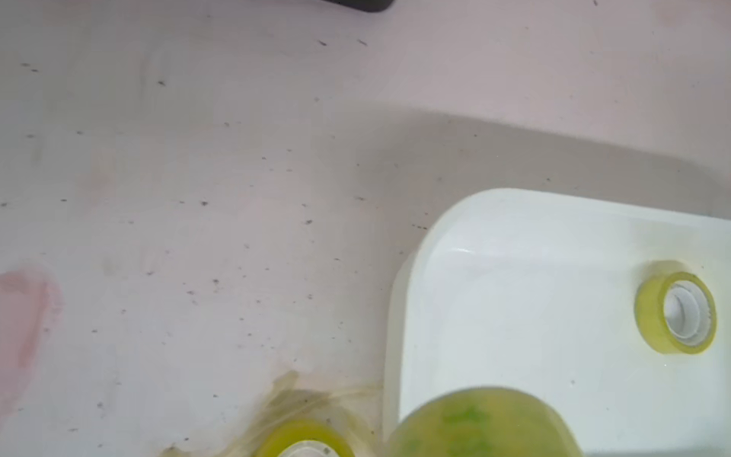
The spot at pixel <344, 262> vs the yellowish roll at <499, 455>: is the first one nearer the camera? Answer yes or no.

No

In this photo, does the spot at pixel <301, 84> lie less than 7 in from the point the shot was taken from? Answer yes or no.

No

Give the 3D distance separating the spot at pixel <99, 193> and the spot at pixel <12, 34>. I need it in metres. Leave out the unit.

0.078

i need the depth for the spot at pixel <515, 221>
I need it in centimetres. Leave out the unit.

25.8

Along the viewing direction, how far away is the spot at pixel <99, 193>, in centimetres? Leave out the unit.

24.2

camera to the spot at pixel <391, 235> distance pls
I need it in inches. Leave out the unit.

10.7

